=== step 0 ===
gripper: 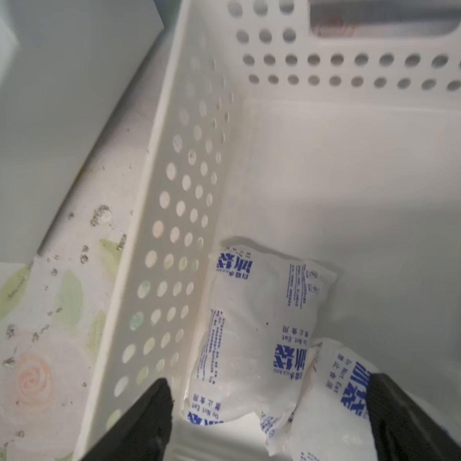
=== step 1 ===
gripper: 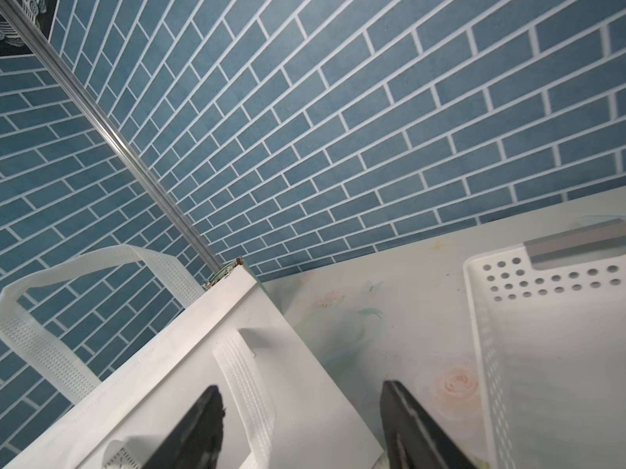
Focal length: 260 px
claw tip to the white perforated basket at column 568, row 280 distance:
37.1 cm
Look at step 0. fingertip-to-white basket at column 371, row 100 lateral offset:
7.8 cm right
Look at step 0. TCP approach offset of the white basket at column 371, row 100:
15.5 cm
